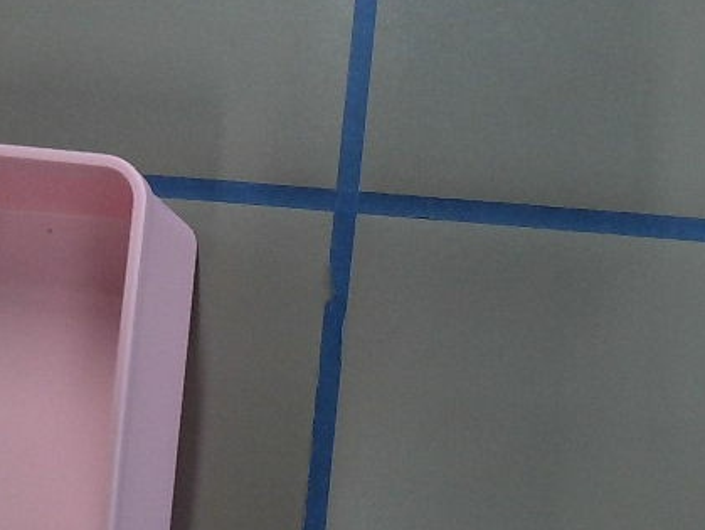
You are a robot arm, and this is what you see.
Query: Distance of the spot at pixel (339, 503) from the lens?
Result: 34.4 cm
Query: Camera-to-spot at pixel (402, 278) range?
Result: 34.9 cm
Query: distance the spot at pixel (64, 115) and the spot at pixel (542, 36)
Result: 22.2 cm
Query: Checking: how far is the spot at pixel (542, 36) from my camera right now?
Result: 35.3 cm
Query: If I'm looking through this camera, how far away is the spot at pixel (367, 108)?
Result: 35.4 cm
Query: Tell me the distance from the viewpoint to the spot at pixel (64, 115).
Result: 36.1 cm
